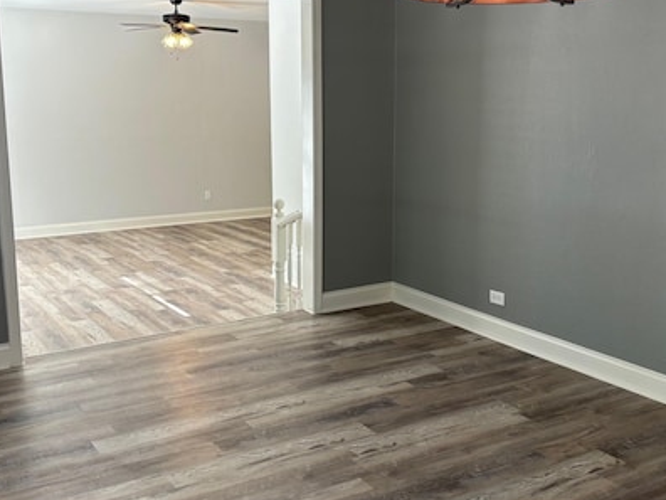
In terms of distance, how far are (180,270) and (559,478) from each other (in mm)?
4919

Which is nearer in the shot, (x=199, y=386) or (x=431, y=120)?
(x=199, y=386)

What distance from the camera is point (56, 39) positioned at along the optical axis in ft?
29.6

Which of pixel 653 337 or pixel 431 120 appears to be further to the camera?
pixel 431 120

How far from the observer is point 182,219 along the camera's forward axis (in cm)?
1010

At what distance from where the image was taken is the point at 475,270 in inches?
203

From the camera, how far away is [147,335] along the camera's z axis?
5285 mm

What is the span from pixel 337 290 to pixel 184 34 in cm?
435

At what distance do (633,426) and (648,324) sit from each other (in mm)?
610

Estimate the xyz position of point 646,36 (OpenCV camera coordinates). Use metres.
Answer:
(1.60, -1.09, 3.83)

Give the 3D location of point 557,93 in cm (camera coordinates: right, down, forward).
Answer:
(129, -90, 436)

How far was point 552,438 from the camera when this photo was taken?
3598mm

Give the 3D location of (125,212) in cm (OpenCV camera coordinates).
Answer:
(-260, -47, 971)

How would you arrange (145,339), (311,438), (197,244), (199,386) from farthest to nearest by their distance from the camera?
(197,244), (145,339), (199,386), (311,438)

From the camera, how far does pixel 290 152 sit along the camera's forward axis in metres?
6.36

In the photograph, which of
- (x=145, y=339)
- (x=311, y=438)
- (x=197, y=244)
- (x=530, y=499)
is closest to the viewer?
(x=530, y=499)

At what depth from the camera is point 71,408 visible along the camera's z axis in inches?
158

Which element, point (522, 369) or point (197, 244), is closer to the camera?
point (522, 369)

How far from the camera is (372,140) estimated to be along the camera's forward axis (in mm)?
5620

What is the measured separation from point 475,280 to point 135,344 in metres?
2.28

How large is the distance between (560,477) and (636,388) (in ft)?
3.74

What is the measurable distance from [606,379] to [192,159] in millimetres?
6890

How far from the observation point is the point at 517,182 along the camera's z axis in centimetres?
472
